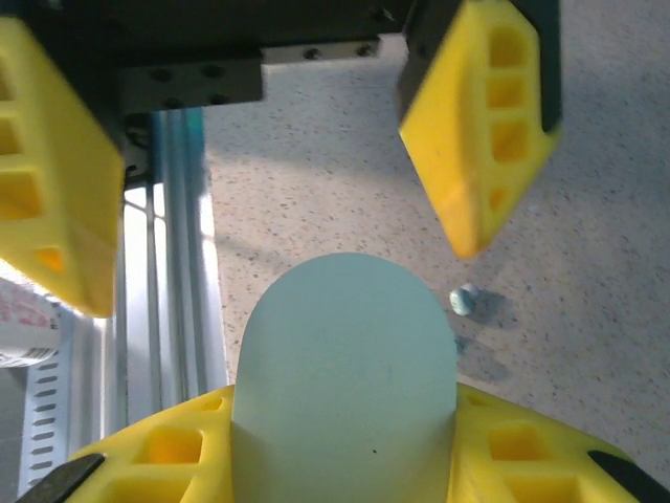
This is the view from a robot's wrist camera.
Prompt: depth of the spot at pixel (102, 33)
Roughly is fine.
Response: 0.11 metres

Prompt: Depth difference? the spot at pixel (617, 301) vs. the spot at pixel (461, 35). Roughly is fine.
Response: 0.22 metres

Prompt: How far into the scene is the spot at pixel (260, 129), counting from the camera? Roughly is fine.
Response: 0.41 metres

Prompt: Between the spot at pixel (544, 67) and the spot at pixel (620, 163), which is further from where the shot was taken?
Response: The spot at pixel (620, 163)

